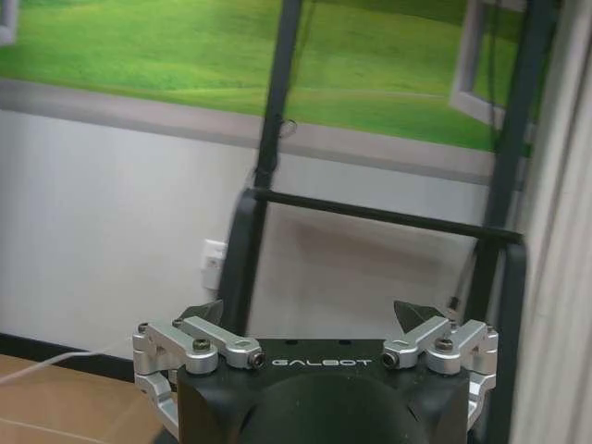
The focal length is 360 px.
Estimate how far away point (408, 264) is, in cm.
92.8
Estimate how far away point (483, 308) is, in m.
0.779
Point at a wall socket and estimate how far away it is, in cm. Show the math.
Location: (215, 250)
Opposite edges: (206, 288), (216, 241)
Size in pixels = sqrt((216 - 206)**2 + (288 - 241)**2) = 48 px
Actual size ~ 12.3 cm
Distance = focal length * actual size / size in pixels = 360 * 12.3 / 48 = 92.2 cm
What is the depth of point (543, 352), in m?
0.769
